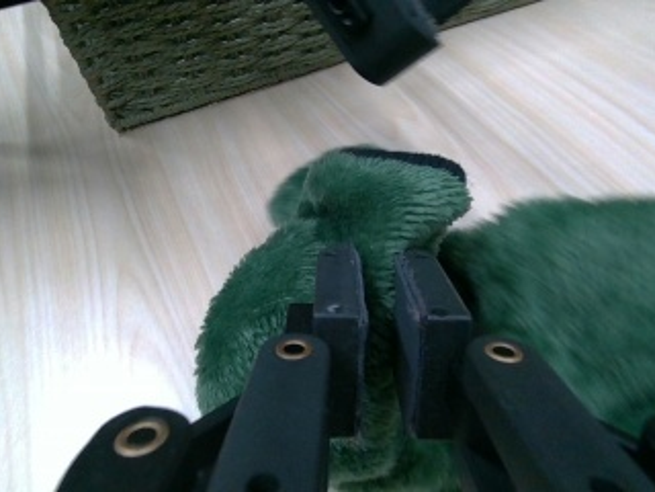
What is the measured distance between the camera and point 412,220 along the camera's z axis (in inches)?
4.47

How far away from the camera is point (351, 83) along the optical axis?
0.303 metres

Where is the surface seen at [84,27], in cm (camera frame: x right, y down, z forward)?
(-13.0, -11.7, 23.7)

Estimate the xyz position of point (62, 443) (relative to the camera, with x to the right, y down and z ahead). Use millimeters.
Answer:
(-103, 77, 171)

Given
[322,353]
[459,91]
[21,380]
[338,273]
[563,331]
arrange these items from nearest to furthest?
1. [322,353]
2. [338,273]
3. [563,331]
4. [21,380]
5. [459,91]

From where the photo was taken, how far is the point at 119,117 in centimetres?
27.9

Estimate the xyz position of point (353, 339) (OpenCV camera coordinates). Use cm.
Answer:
(0.4, 1.6, 7.6)

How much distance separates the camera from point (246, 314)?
114mm

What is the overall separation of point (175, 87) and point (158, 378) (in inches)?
7.18

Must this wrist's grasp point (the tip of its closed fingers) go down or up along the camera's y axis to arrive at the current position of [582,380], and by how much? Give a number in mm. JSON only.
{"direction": "down", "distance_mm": 26}

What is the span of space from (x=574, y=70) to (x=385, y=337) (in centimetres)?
28.8

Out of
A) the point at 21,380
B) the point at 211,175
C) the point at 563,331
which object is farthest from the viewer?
the point at 211,175

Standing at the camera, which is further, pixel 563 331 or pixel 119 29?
pixel 119 29

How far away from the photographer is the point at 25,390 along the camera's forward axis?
7.30 inches

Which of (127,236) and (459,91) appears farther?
(459,91)

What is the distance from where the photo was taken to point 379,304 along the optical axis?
0.099m

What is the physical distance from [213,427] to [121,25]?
0.249 m

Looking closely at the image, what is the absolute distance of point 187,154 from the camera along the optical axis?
270 millimetres

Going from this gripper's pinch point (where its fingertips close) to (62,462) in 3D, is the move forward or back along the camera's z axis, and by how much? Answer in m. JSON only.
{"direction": "forward", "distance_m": 0.055}

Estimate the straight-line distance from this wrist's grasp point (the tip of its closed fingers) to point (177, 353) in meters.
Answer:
0.115

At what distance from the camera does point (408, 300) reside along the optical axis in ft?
0.271

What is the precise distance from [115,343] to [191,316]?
0.113 ft

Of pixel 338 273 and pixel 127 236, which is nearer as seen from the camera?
pixel 338 273

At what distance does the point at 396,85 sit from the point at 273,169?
0.108 meters

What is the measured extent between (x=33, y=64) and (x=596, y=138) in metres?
0.412

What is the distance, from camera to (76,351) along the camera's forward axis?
7.66 inches

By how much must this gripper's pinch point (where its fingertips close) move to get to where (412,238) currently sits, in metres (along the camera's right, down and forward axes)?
(0.012, -0.008, -0.003)
